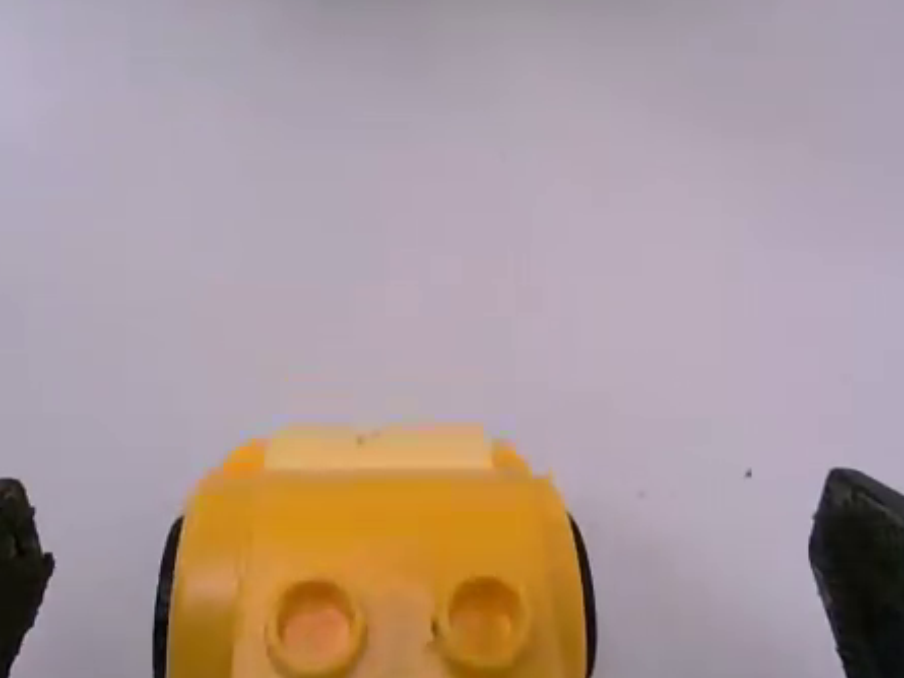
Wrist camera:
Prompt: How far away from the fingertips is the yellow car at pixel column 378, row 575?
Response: 0.010 m

